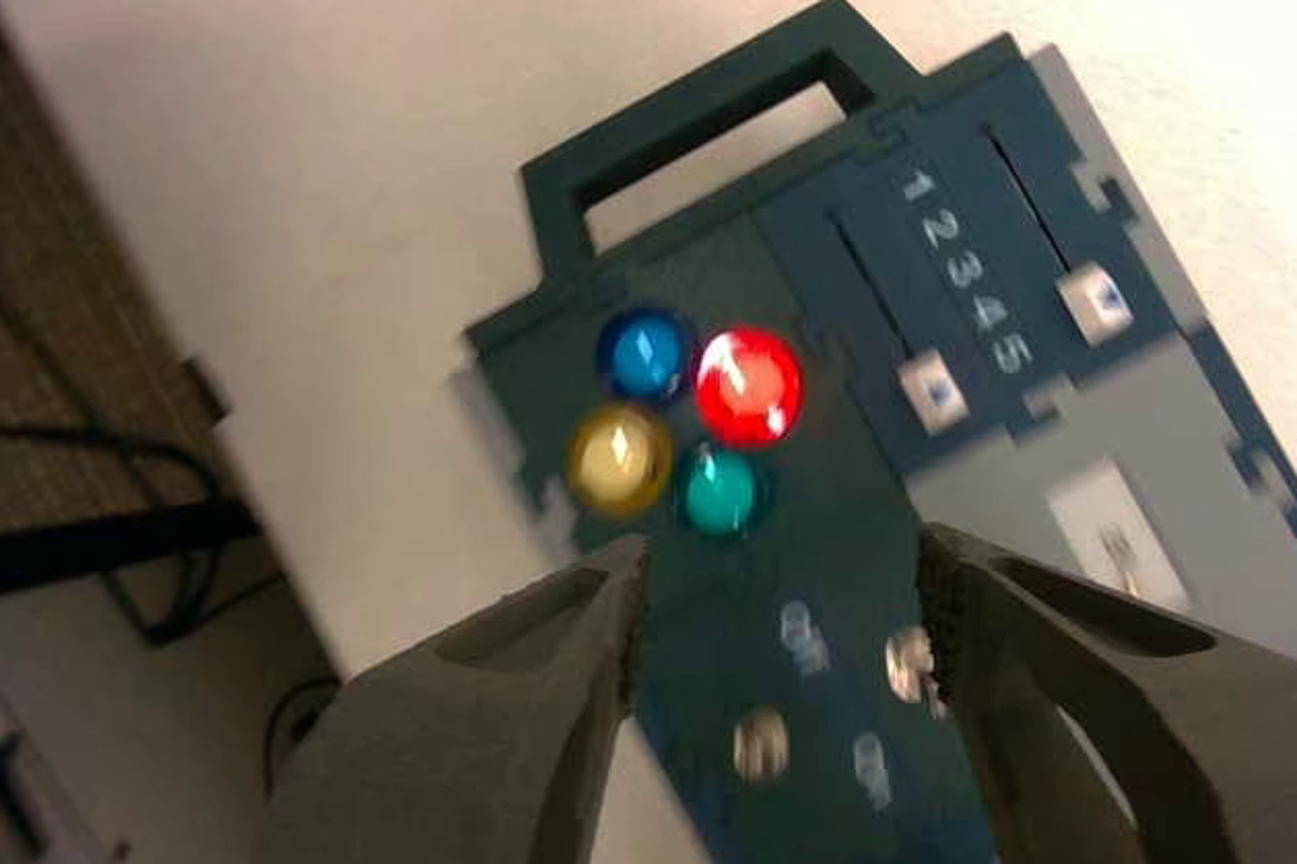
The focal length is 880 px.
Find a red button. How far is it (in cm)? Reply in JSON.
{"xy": [749, 370], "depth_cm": 26.6}
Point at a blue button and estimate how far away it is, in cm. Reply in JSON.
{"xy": [640, 339], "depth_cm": 26.5}
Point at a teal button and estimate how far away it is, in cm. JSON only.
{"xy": [718, 473], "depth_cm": 26.4}
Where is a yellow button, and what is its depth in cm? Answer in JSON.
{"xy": [621, 452], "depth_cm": 26.6}
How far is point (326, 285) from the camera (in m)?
0.36
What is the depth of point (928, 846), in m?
0.27
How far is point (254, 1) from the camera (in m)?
0.37
